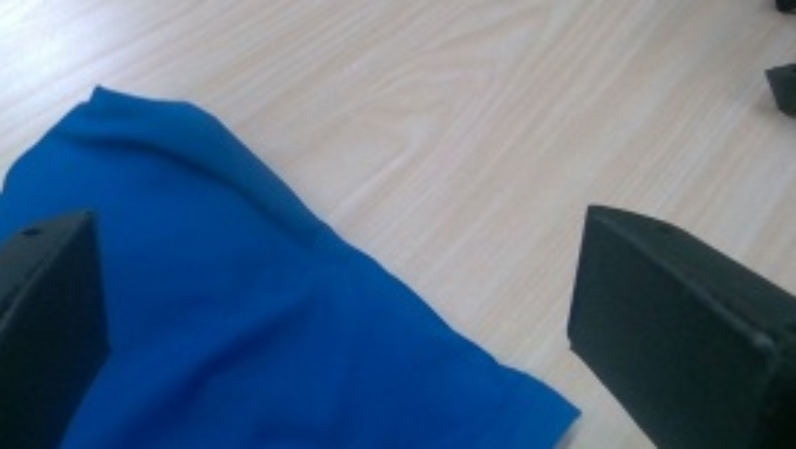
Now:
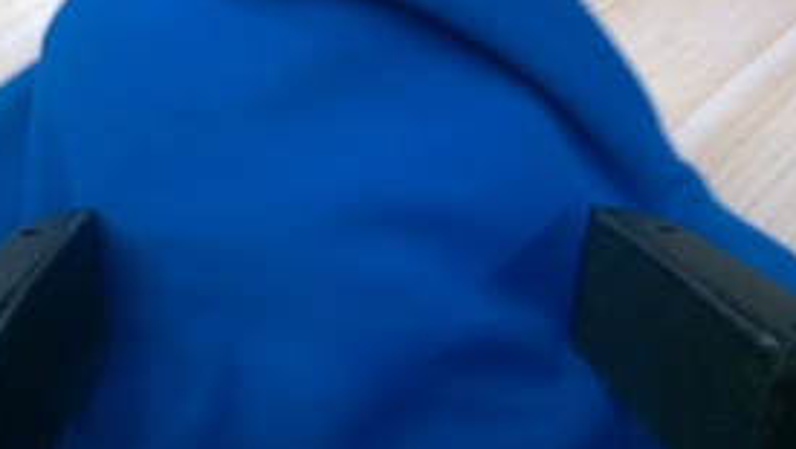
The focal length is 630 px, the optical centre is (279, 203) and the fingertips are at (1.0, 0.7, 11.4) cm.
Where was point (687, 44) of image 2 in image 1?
[346, 165]
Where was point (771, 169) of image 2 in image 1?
[381, 223]
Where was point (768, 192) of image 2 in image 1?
[378, 235]
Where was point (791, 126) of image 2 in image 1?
[394, 201]
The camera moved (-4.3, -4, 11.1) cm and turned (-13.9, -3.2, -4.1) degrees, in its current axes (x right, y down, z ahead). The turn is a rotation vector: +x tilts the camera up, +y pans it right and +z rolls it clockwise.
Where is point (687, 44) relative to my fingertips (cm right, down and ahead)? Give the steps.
Same point in image 1: (346, 165)
Lens distortion: small
With the camera's turn undone = (346, 165) rotated by (13.9, 3.2, 4.1) degrees = (394, 12)
Parallax in x = 394 - 687 = -293 px
Pixels from centre = 394 - 279 = 115 px
Depth = (focal length · move right - pixels from centre · move ahead) / parallax = (630 · (-4.3) - 115 · 11.1) / (-293) = (-2709 - 1276.5) / (-293) = -3985.5 / (-293) = 13.6 cm
Right of the camera = (x - centre x) · depth / focal length = (687 - 279) · 13.6 / 630 = 8.8 cm
Down from the camera = (y - centre y) · depth / focal length = (44 - 203) · 13.6 / 630 = -3.4 cm
From the fingertips = (right, down, depth) - fingertips = (8.8, -3.4, 13.6) - (1.0, 0.7, 11.4) = (7.8, -4.1, 2.2) cm
Would closing now pinch that exact spot? no
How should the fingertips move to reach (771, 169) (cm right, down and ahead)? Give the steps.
Same point in image 1: (381, 223)
Lens distortion: small
With the camera's turn undone = (381, 223) rotated by (13.9, 3.2, 4.1) degrees = (424, 77)
Parallax in x = 424 - 771 = -347 px
Pixels from centre = 424 - 279 = 145 px
Depth = (focal length · move right - pixels from centre · move ahead) / parallax = (630 · (-4.3) - 145 · 11.1) / (-347) = (-2709 - 1609.5) / (-347) = -4318.5 / (-347) = 12.4 cm
Right of the camera = (x - centre x) · depth / focal length = (771 - 279) · 12.4 / 630 = 9.7 cm
Down from the camera = (y - centre y) · depth / focal length = (169 - 203) · 12.4 / 630 = -0.7 cm
From the fingertips = (right, down, depth) - fingertips = (9.7, -0.7, 12.4) - (1.0, 0.7, 11.4) = (8.7, -1.4, 1.0) cm
Would closing now pinch that exact spot? no
